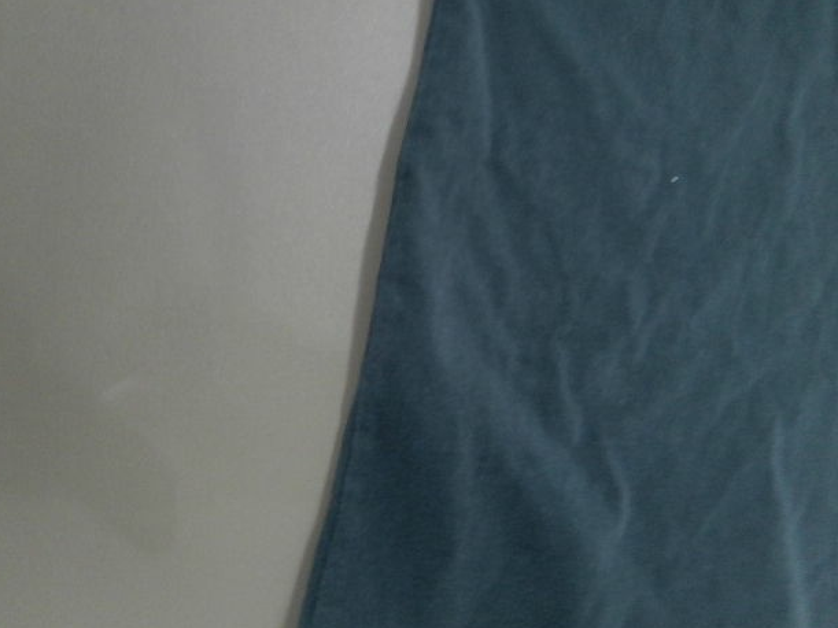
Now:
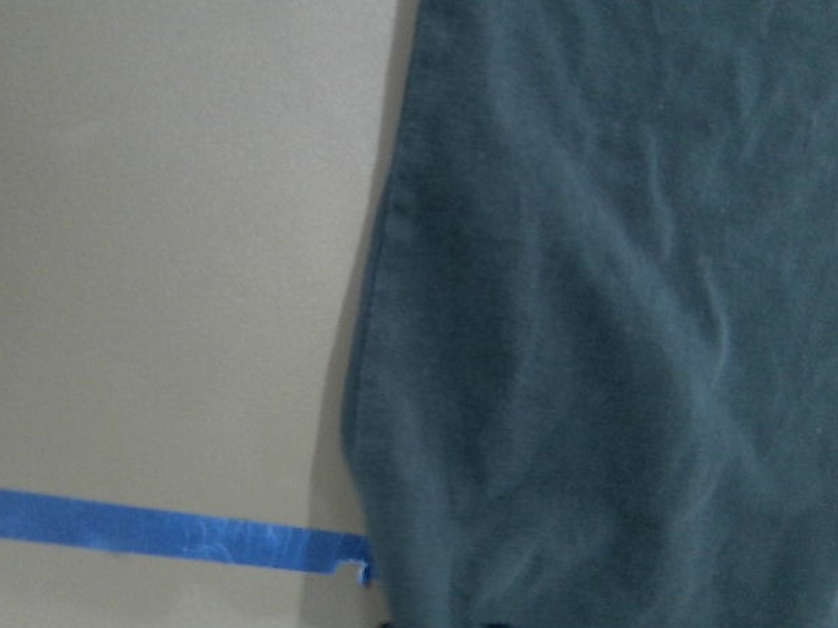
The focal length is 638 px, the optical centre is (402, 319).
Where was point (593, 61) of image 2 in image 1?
[513, 298]
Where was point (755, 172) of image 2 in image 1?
[646, 369]
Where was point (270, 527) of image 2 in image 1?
out of view
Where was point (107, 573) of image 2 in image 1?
out of view
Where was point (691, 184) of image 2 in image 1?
[595, 384]
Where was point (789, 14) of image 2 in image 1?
[670, 243]
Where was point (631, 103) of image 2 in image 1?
[545, 328]
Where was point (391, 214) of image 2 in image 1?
[357, 431]
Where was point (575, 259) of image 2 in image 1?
[502, 456]
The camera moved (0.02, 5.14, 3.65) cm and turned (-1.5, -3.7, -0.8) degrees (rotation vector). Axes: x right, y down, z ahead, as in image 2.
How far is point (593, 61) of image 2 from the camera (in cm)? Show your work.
In image 1: (513, 298)
Lens distortion: small
Corrected for the turn = (513, 298) rotated by (1.5, 3.7, 0.8) degrees = (557, 283)
Disparity in y = 283 - 61 = 222 px
Pixels from centre = 283 - 319 = -36 px
Depth = (focal length * move down - pixels from centre * move ahead) / disparity = (638 * 5.14 - (-36) * 3.65) / 222 = (3279.32 - (-131.4)) / 222 = 3410.72 / 222 = 15.4 cm
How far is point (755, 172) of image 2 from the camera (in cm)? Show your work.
In image 1: (646, 369)
Lens distortion: small
Corrected for the turn = (646, 369) rotated by (1.5, 3.7, 0.8) degrees = (693, 357)
Disparity in y = 357 - 172 = 185 px
Pixels from centre = 357 - 319 = 38 px
Depth = (focal length * move down - pixels from centre * move ahead) / disparity = (638 * 5.14 - 38 * 3.65) / 185 = (3279.32 - 138.7) / 185 = 3140.62 / 185 = 17.0 cm
